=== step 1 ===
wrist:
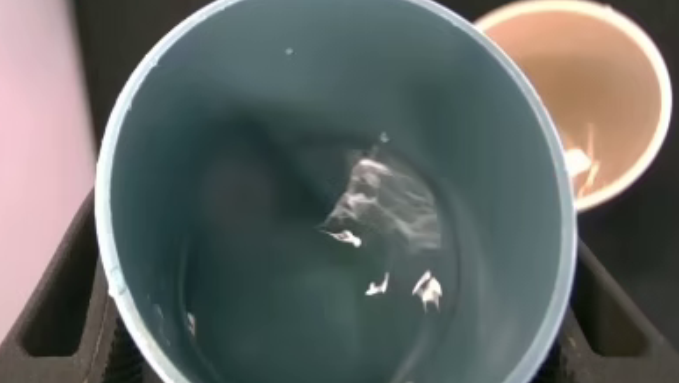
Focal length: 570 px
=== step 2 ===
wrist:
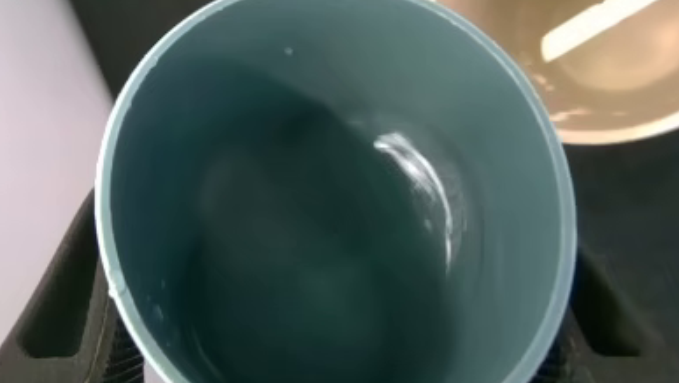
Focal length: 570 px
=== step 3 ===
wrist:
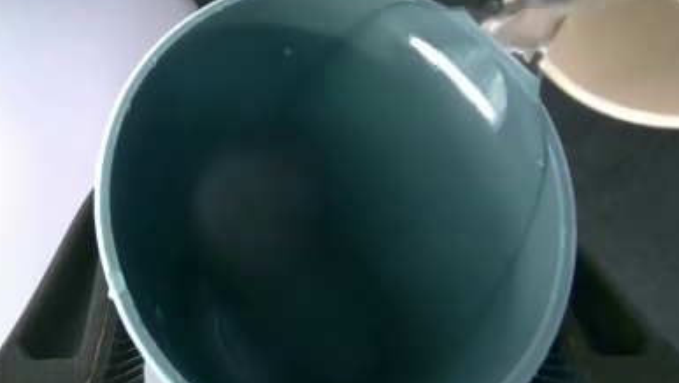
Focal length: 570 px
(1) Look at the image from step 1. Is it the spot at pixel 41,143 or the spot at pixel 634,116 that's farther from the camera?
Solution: The spot at pixel 41,143
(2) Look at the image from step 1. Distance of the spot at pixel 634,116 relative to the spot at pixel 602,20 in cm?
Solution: 4.0 centimeters
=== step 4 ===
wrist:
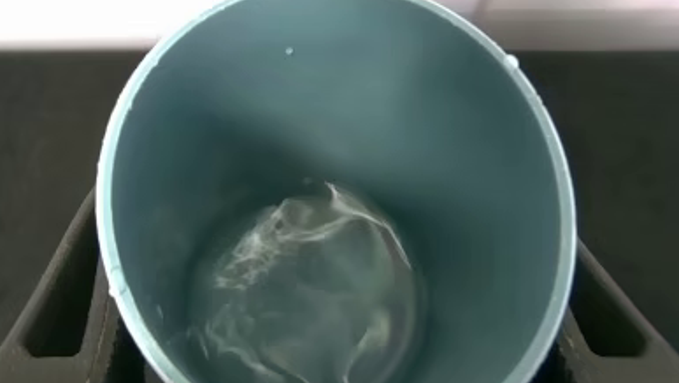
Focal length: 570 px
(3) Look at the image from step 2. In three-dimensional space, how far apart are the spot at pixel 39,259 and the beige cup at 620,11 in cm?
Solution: 28.7 centimeters
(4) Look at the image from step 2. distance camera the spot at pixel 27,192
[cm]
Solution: 29.5 centimeters
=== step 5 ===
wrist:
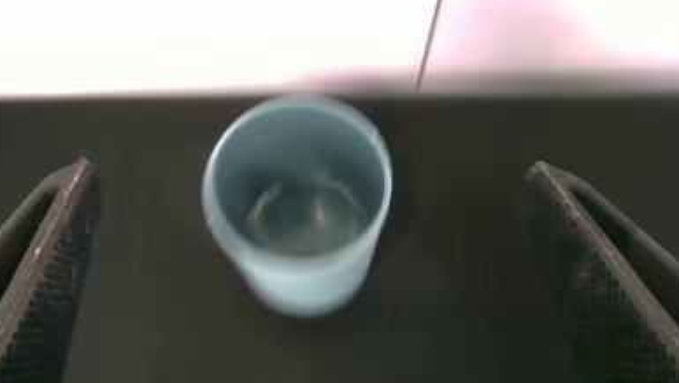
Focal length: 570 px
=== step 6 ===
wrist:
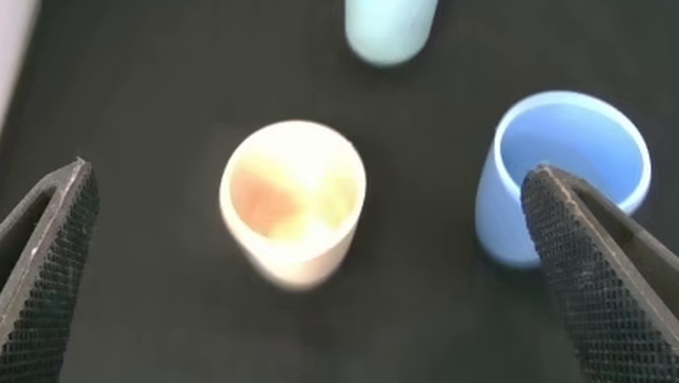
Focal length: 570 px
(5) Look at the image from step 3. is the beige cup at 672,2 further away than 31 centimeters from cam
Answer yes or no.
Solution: No
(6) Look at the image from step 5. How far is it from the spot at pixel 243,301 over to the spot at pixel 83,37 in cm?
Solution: 17.6 centimeters
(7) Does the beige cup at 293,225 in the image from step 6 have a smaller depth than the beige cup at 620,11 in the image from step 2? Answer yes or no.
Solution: No
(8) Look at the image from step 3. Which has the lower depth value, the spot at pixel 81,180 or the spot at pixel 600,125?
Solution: The spot at pixel 600,125
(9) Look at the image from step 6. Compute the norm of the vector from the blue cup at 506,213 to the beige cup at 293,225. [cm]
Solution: 14.4 centimeters
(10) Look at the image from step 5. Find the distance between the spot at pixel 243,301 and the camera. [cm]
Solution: 30.2 centimeters
